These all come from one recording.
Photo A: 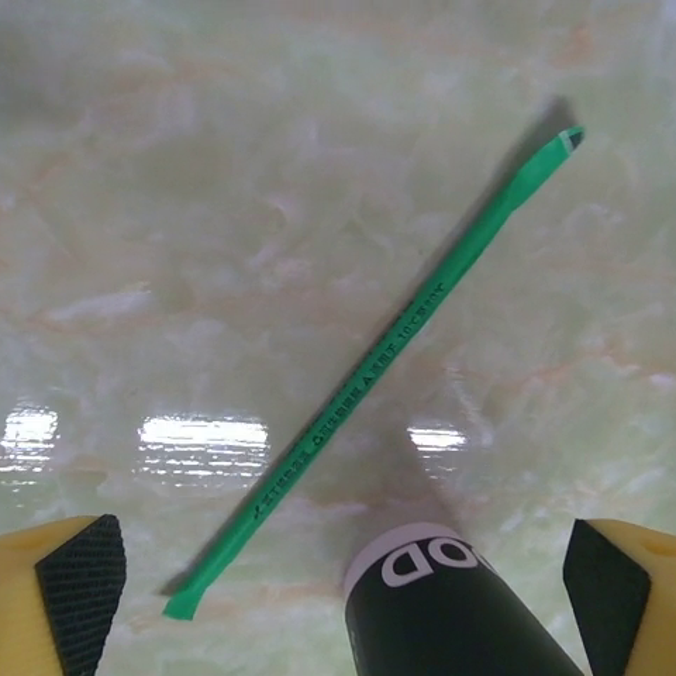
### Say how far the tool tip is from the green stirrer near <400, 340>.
around 11.1 centimeters

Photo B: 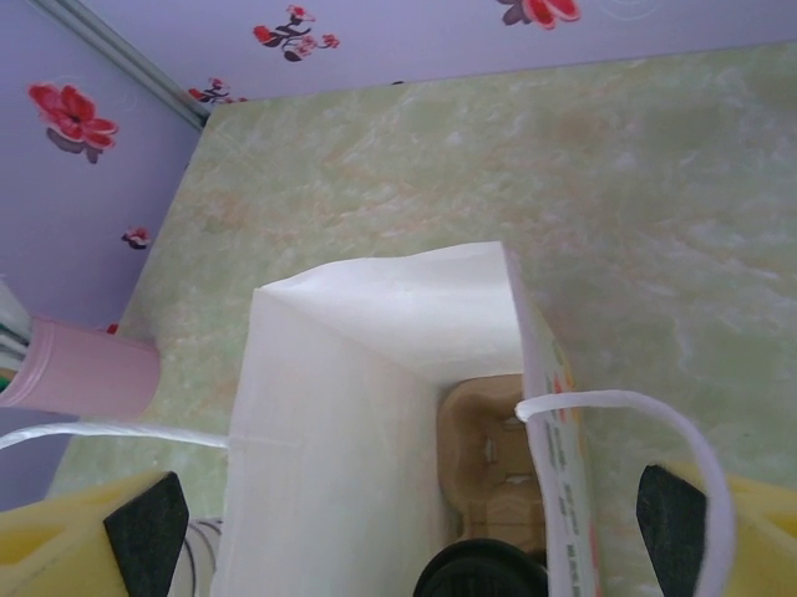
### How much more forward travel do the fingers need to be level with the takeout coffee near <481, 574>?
around 10.5 centimeters

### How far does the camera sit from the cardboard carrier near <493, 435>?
around 40.5 centimeters

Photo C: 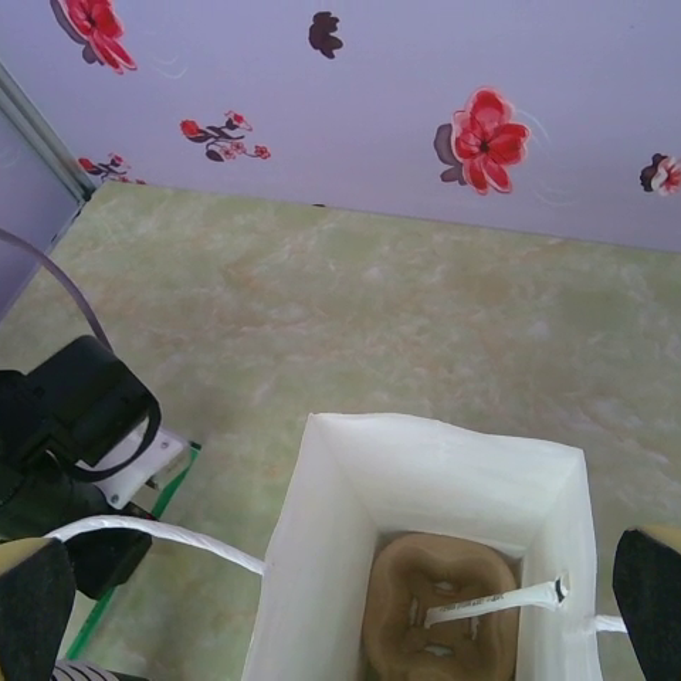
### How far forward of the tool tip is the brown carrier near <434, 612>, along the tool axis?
around 20.7 centimeters

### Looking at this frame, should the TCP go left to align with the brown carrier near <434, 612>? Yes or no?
no

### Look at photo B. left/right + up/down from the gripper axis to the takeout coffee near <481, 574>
right by 4.1 centimeters, then down by 17.2 centimeters

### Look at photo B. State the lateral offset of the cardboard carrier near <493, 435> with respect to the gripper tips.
right by 7.5 centimeters

